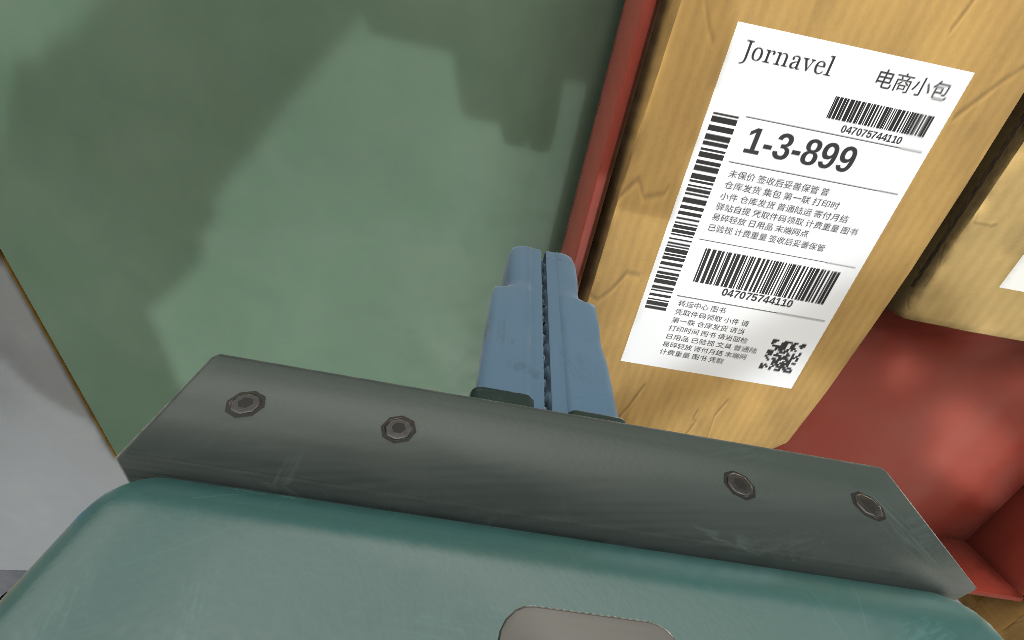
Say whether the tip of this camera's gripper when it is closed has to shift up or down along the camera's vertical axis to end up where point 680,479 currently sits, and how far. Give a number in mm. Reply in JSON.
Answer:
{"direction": "down", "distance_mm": 39}

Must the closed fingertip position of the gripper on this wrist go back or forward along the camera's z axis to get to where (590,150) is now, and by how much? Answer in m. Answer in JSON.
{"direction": "forward", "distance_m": 0.031}

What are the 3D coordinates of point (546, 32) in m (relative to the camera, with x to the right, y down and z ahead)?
(0.014, -0.119, 0.177)

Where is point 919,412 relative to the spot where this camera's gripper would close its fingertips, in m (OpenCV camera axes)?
(0.230, 0.071, 0.099)

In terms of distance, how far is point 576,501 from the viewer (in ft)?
0.18

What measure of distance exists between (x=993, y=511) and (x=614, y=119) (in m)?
0.37

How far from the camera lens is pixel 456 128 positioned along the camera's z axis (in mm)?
194

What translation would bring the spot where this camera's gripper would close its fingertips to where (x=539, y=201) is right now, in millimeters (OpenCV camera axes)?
(5, -41, 56)

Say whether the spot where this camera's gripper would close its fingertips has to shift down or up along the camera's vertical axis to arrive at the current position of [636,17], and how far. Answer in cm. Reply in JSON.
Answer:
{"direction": "up", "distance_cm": 8.5}

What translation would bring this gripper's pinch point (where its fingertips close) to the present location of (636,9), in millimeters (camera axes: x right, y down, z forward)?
(34, -89, -7)

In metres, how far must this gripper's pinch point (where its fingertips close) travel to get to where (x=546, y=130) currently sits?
0.08

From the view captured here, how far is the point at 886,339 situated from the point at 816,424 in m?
0.06

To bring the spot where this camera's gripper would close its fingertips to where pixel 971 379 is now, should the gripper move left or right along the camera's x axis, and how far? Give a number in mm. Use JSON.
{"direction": "right", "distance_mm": 249}

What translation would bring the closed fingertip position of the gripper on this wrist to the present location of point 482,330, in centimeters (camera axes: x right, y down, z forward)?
(-2.5, 2.2, 8.9)

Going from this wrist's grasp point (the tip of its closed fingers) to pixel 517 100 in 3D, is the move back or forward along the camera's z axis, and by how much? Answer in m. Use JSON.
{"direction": "forward", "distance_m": 0.037}

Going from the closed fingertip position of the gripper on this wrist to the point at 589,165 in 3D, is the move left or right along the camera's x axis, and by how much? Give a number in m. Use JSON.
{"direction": "right", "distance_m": 0.024}

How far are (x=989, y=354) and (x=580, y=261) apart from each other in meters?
0.24

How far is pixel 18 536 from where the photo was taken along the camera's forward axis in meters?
0.33

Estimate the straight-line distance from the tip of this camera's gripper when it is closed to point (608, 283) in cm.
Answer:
3.1

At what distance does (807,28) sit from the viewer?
12.6 cm
